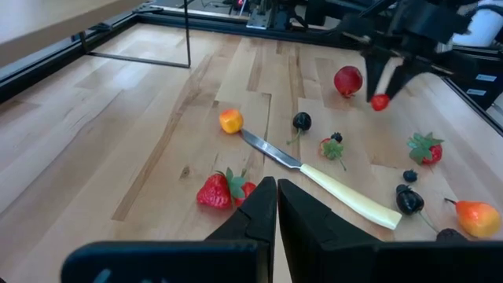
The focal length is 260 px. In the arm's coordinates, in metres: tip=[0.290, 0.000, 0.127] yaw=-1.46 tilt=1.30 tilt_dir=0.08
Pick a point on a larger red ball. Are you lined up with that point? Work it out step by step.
Larger red ball: at (348, 79)
Going straight down, the gripper lands: below the image
Error right in the image ≈ 0.156 m
Error up in the image ≈ 0.330 m
Image right, in the arm's axes = (cos(yaw), sin(yaw)) = (cos(-1.46), sin(-1.46)) = (0.111, -0.994)
Image up, in the arm's axes = (-sin(yaw), cos(yaw)) = (0.994, 0.111)
Move = error right × image right + error up × image up = 0.156 × (0.111, -0.994) + 0.330 × (0.994, 0.111) = (0.345, -0.118) m
New position = tip + move = (0.290, 0.000) + (0.345, -0.118) = (0.635, -0.118) m
Length of the move = √(0.345² + (-0.118)²) = 0.365 m
Lined up (within 0.02 m)? 0.365 ≥ 0.02, so no
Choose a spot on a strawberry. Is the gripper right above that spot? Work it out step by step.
Strawberry: at (425, 154)
Going straight down, the gripper lands: below the image
Error right in the image ≈ 0.215 m
Error up in the image ≈ 0.170 m
Image right, in the arm's axes = (cos(yaw), sin(yaw)) = (cos(-1.46), sin(-1.46)) = (0.111, -0.994)
Image up, in the arm's axes = (-sin(yaw), cos(yaw)) = (0.994, 0.111)
Move = error right × image right + error up × image up = 0.215 × (0.111, -0.994) + 0.170 × (0.994, 0.111) = (0.193, -0.195) m
New position = tip + move = (0.290, 0.000) + (0.193, -0.195) = (0.483, -0.195) m
Length of the move = √(0.193² + (-0.195)²) = 0.274 m
Lined up (within 0.02 m)? 0.274 ≥ 0.02, so no
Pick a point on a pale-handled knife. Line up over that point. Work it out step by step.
Pale-handled knife: at (378, 213)
Going straight down, the gripper lands: below the image
Error right in the image ≈ 0.122 m
Error up in the image ≈ 0.081 m
Image right, in the arm's axes = (cos(yaw), sin(yaw)) = (cos(-1.46), sin(-1.46)) = (0.111, -0.994)
Image up, in the arm's axes = (-sin(yaw), cos(yaw)) = (0.994, 0.111)
Move = error right × image right + error up × image up = 0.122 × (0.111, -0.994) + 0.081 × (0.994, 0.111) = (0.094, -0.112) m
New position = tip + move = (0.290, 0.000) + (0.094, -0.112) = (0.384, -0.112) m
Length of the move = √(0.094² + (-0.112)²) = 0.146 m
Lined up already (within 0.02 m)? 0.146 ≥ 0.02, so no
